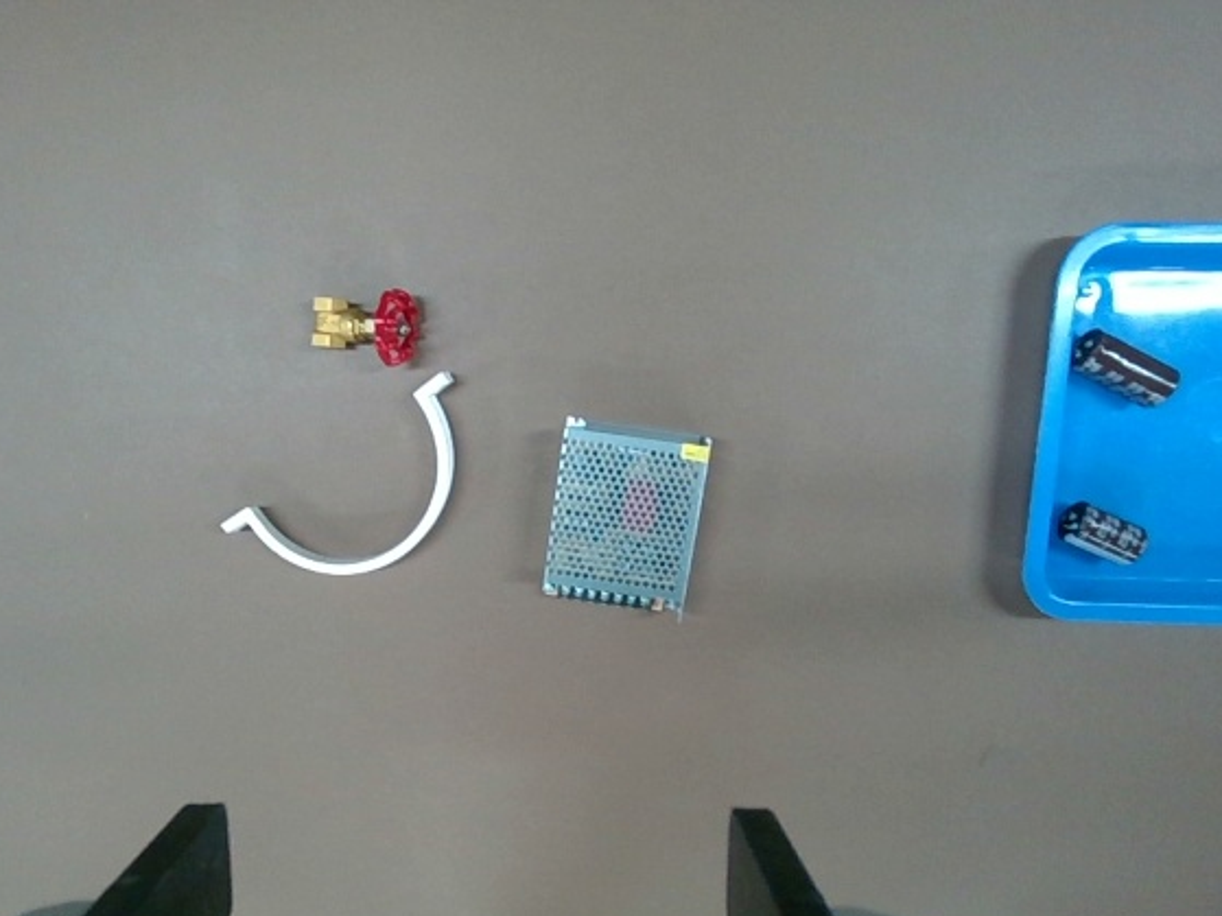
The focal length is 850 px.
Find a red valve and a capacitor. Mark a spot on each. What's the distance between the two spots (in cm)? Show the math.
Red valve: at (396, 318), depth ≈ 56.6 cm
Capacitor: at (1105, 359), depth ≈ 56.0 cm
Difference in the image plane ≈ 47.4 cm
Depth difference = 56.6 - 56.0 = 0.6 cm
Straight-line distance = √(difference in the image plane² + depth difference²) = √(47.4² + 0.6²) = 47.4 cm
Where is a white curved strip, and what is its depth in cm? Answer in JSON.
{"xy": [250, 519], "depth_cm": 61.3}
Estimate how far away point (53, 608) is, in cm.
65.5
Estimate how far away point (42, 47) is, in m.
0.583
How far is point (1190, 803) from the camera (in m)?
0.634
